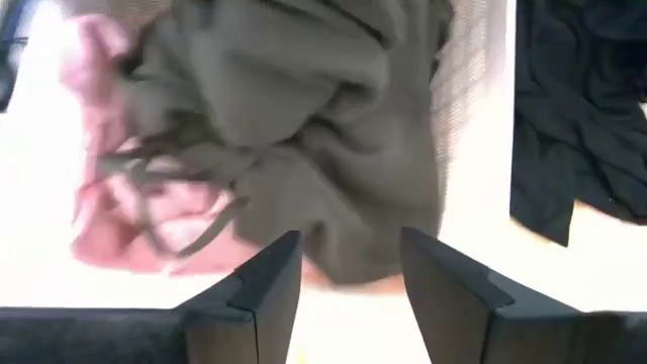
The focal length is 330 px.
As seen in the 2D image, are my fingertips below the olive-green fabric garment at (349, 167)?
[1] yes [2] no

1

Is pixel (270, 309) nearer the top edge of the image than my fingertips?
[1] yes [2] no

2

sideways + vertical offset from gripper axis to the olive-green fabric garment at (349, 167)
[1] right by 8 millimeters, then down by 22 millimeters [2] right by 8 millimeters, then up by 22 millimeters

1

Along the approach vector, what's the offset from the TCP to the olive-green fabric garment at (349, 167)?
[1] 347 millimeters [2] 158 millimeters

2

